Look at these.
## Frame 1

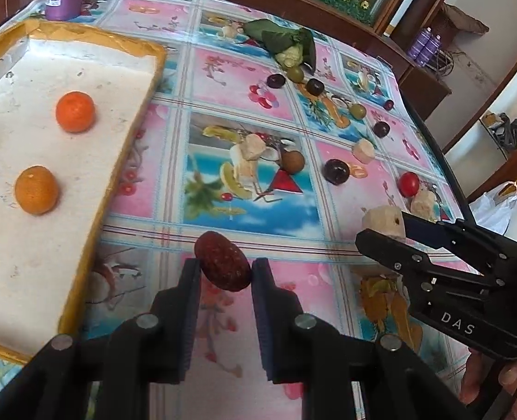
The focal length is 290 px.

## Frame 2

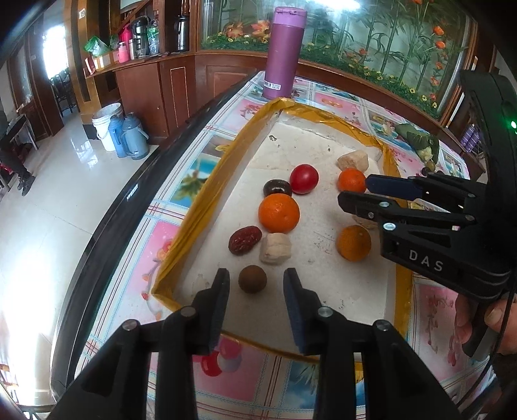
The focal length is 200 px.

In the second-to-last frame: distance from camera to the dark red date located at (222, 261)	4.7 in.
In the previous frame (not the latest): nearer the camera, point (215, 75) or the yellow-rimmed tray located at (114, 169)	The yellow-rimmed tray located at (114, 169).
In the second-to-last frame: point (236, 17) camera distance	17.1 in.
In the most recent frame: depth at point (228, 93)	13.4 in.
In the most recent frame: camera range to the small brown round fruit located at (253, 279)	5.5 in.
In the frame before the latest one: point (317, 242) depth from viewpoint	9.5 in.
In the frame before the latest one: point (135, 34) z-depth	12.5 in.
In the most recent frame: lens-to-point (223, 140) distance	9.9 in.
